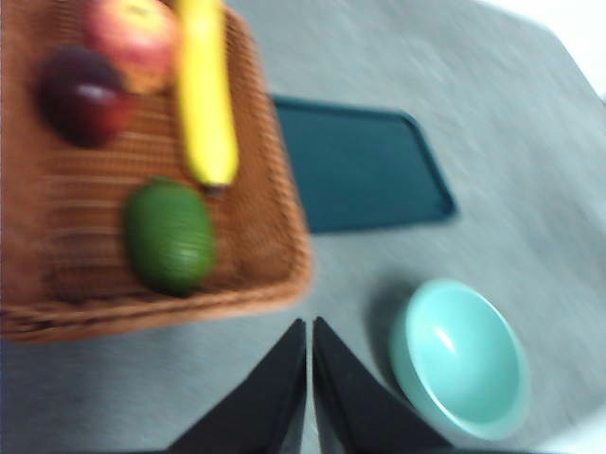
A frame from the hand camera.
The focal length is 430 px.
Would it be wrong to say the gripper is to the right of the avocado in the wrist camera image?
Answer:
No
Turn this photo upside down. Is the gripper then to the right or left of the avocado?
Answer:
Left
